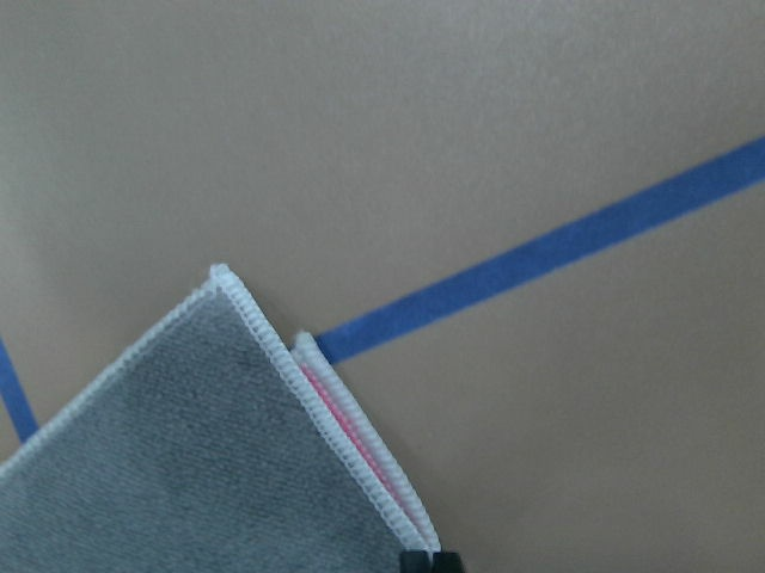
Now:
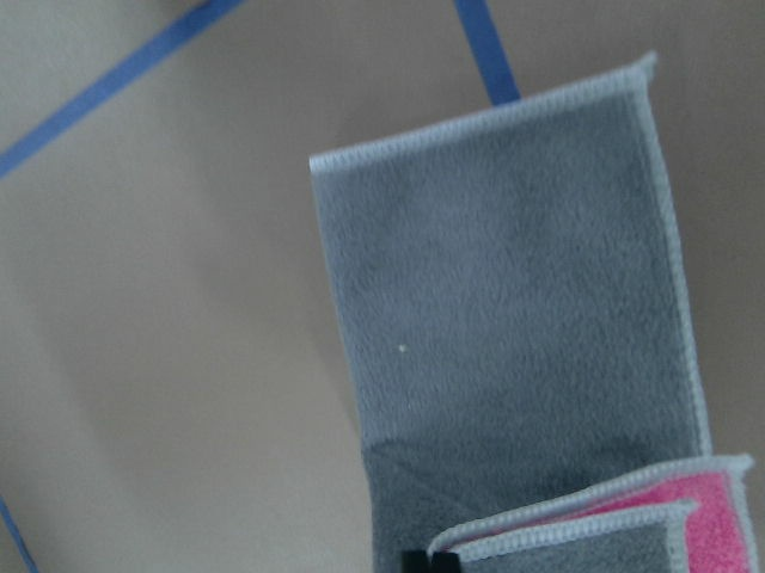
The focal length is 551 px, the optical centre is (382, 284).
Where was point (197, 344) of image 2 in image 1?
out of view
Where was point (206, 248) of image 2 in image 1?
out of view
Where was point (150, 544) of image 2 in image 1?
out of view
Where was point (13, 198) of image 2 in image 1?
out of view
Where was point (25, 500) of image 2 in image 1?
out of view
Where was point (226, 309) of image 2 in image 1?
out of view
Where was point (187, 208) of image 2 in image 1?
out of view
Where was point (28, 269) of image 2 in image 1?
out of view
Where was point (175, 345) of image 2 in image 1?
out of view
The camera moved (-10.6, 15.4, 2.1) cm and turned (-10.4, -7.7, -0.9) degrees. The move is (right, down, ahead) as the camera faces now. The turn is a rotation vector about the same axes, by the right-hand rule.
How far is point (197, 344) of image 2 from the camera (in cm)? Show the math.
Match in image 1: out of view, so can't triangulate
Depth by eye: about 28.0 cm
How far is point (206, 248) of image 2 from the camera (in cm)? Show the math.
Match in image 1: out of view, so can't triangulate
Depth by eye: about 26.4 cm
